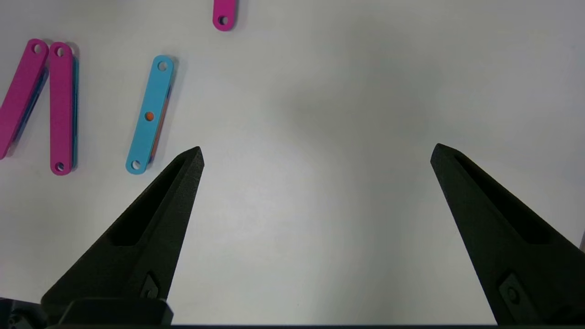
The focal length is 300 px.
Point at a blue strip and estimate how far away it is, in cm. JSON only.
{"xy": [161, 76], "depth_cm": 28.6}
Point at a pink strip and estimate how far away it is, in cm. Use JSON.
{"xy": [31, 65], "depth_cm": 28.7}
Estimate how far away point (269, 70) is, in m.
0.30
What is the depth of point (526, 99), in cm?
29.8
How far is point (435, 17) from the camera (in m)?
0.29
